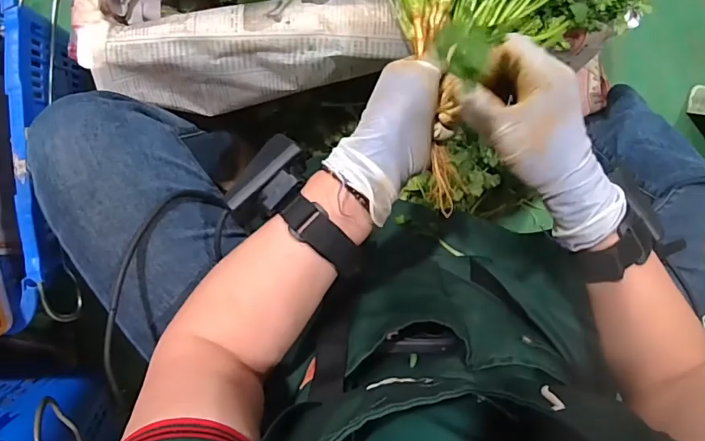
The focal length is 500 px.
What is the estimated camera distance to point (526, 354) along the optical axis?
362 millimetres

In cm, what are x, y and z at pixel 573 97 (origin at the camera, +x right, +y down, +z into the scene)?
(13.4, -7.2, 27.6)

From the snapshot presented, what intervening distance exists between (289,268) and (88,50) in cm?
30.0

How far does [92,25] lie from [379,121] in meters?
0.30

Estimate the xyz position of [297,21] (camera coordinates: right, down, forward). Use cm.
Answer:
(-5.1, -17.8, 42.2)

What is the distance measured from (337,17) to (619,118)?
40.7cm

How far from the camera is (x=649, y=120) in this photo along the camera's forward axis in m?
0.58

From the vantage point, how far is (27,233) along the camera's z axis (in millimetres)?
457

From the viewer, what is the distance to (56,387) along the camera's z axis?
579mm

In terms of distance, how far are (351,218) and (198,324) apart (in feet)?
0.42

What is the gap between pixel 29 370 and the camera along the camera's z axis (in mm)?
685

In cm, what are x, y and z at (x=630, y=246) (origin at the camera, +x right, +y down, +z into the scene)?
(18.3, 2.2, 29.5)

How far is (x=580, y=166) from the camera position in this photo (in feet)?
0.92

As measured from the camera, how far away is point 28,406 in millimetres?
497

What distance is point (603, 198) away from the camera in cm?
29.0

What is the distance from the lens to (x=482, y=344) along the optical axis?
0.38 m
